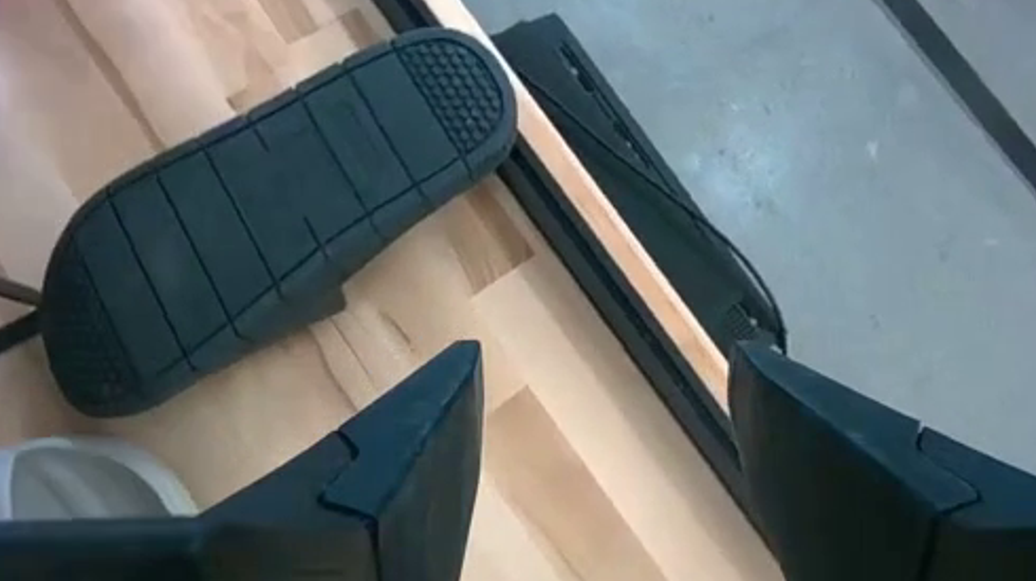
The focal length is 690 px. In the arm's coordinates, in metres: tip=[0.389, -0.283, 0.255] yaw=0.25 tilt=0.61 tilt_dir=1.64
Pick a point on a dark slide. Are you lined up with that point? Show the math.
Dark slide: at (208, 254)
Going straight down, the gripper lands at: (515, 402)
Gap right in the image ≈ -0.138 m
Gap up in the image ≈ 0.059 m
Image right, in the arm's axes = (cos(yaw), sin(yaw)) = (cos(0.25), sin(0.25)) = (0.969, 0.247)
Image up, in the arm's axes = (-sin(yaw), cos(yaw)) = (-0.247, 0.969)
Move = gap right × image right + gap up × image up = -0.138 × (0.969, 0.247) + 0.059 × (-0.247, 0.969) = (-0.148, 0.023) m
Target = tip + move = (0.389, -0.283) + (-0.148, 0.023) = (0.241, -0.260) m
Distance to move = √((-0.148)² + 0.023²) = 0.150 m
Lined up (within 0.02 m)? 0.150 ≥ 0.02, so no
